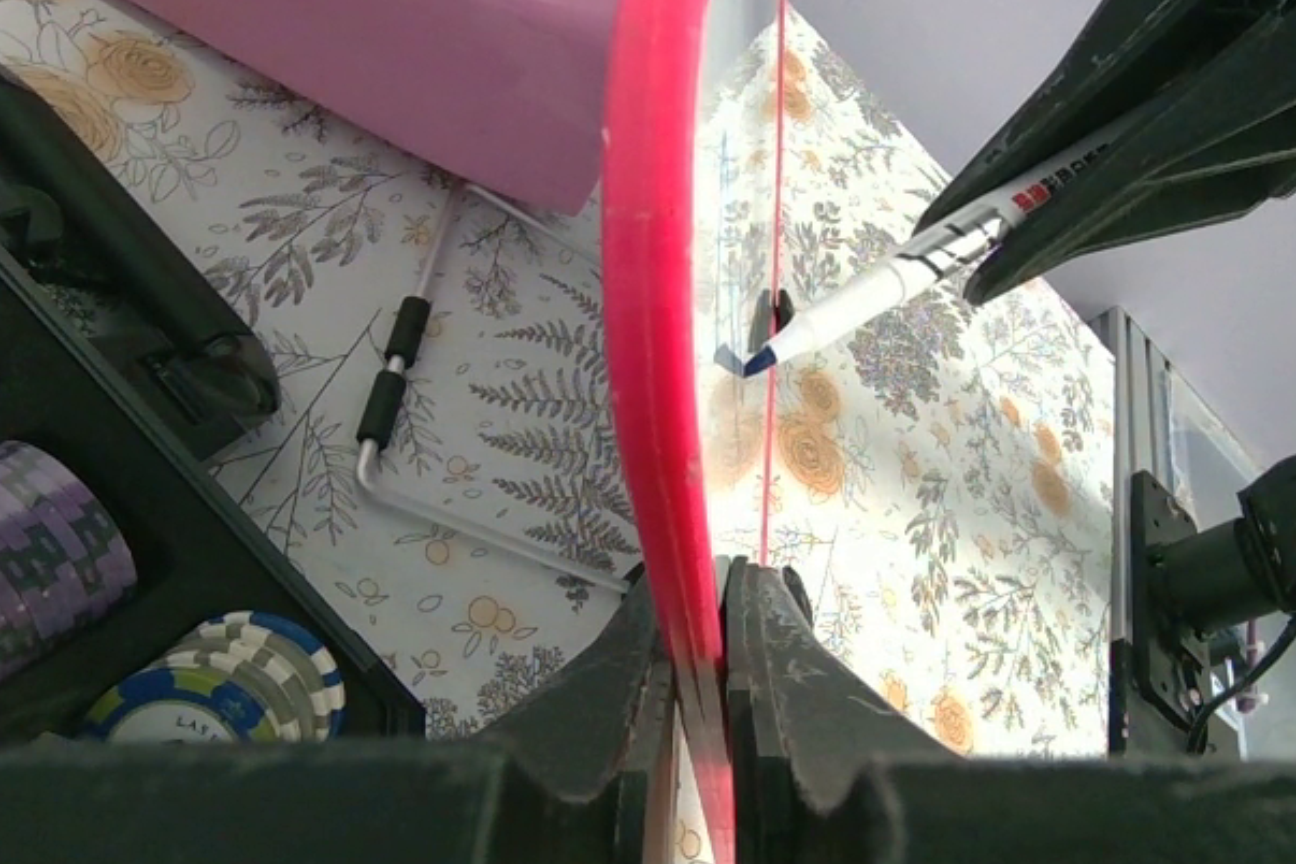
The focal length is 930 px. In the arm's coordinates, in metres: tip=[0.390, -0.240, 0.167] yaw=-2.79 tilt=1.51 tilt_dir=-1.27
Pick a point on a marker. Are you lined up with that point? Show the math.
Marker: at (981, 224)
Going straight down, the gripper lands at: (380, 804)
Error right in the picture ≈ 0.035 m
Error up in the picture ≈ 0.075 m
Picture right, in the arm's axes = (cos(yaw), sin(yaw)) = (cos(-2.79), sin(-2.79)) = (-0.939, -0.344)
Picture up, in the arm's axes = (-sin(yaw), cos(yaw)) = (0.344, -0.939)
Move = error right × picture right + error up × picture up = 0.035 × (-0.939, -0.344) + 0.075 × (0.344, -0.939) = (-0.007, -0.082) m
Goal = tip + move = (0.390, -0.240) + (-0.007, -0.082) = (0.383, -0.322) m
Length of the move = √((-0.007)² + (-0.082)²) = 0.082 m
Lined up (within 0.02 m)? 0.082 ≥ 0.02, so no
